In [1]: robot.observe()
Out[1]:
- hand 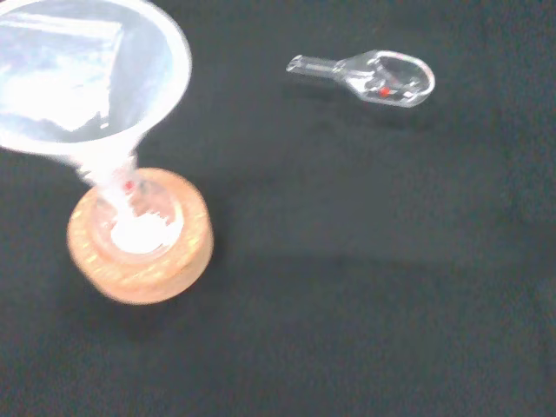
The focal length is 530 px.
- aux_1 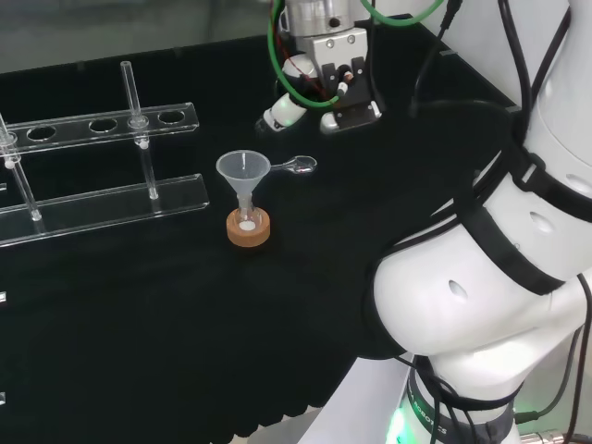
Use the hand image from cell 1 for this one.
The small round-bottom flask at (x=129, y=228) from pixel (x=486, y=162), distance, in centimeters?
Approximately 24.1 cm

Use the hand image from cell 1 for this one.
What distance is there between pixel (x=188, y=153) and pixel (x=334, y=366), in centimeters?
Approximately 17.0 cm

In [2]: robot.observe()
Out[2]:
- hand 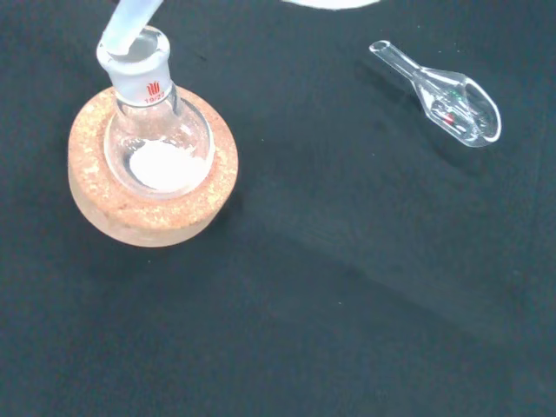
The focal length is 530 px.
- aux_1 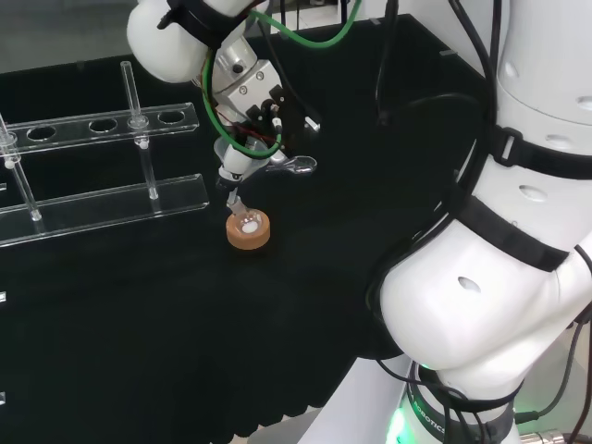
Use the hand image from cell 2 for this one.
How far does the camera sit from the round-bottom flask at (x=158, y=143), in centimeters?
Approximately 23.3 cm

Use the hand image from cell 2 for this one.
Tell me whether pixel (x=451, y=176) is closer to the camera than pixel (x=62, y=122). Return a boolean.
False

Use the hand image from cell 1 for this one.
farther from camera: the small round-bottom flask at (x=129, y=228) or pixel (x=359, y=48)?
Pixel (x=359, y=48)

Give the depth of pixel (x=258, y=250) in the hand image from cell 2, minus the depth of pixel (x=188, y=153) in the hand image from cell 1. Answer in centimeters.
-8.3 cm

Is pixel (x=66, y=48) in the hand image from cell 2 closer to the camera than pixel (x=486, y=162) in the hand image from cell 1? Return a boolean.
True

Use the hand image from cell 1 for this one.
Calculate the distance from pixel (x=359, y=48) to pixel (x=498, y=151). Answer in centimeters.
Approximately 13.3 cm

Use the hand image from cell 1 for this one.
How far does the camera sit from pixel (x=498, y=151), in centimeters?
Approximately 37.3 cm

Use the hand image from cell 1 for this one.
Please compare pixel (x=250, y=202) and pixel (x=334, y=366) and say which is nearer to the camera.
Pixel (x=334, y=366)

